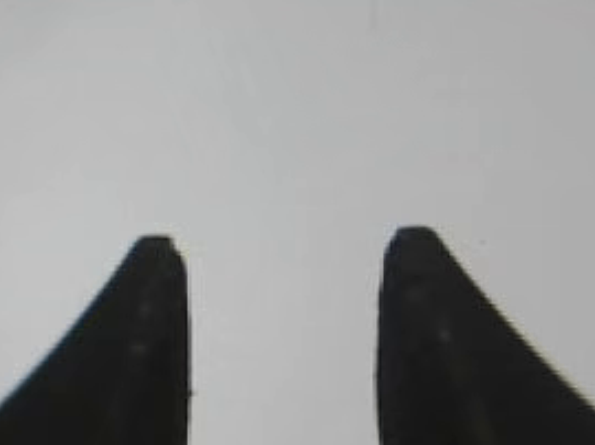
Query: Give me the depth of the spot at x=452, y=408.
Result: 3.4 inches
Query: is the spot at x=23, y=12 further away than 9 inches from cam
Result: yep
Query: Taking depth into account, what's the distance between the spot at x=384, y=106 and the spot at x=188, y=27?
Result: 3.4 inches
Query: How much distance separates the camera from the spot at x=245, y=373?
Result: 14.0 inches
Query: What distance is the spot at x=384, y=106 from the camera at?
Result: 16.2 inches
